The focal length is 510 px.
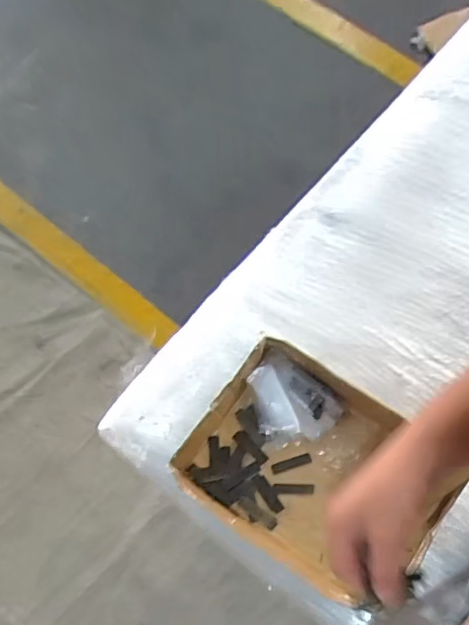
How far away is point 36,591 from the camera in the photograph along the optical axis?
54.30 inches

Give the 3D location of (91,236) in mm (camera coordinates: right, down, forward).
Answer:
(-450, -190, 2078)

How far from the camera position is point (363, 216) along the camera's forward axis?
88.8cm

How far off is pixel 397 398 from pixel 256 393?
20.4 centimetres

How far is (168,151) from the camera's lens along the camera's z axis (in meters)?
2.102

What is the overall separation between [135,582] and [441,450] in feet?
4.088

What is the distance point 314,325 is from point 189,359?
203 mm

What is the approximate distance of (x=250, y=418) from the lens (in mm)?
736

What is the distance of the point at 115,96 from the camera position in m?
2.037

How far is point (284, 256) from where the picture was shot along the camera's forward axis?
0.882 metres

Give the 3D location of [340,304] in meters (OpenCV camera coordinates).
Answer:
(0.171, -0.001, 0.815)

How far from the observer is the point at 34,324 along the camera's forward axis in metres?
1.874

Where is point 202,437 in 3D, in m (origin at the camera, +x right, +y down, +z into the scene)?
(-0.042, 0.188, 0.743)

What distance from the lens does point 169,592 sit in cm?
130.4

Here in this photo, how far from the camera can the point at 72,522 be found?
1.470 metres
